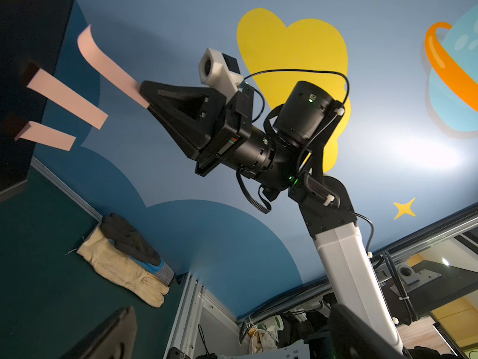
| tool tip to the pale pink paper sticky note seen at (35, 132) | 24.9 cm |
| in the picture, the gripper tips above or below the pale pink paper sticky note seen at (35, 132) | below |
